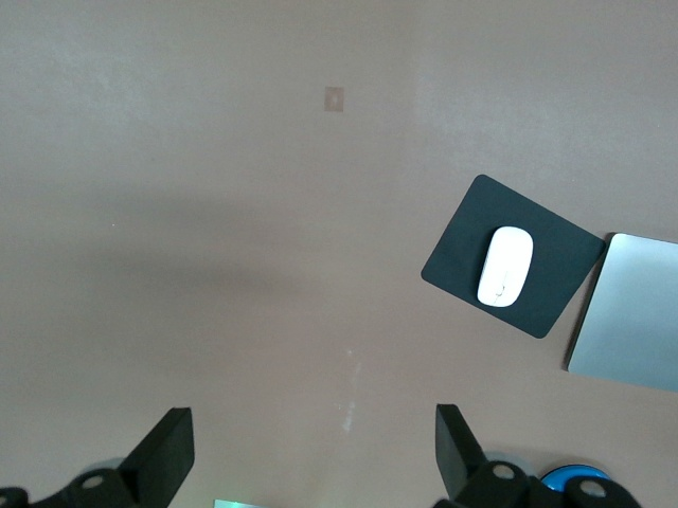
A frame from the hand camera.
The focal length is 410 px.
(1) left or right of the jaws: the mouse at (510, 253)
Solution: right
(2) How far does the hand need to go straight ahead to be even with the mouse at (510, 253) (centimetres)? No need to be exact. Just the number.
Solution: 38
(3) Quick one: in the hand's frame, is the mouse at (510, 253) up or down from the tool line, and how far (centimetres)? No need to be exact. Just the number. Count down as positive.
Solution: -4
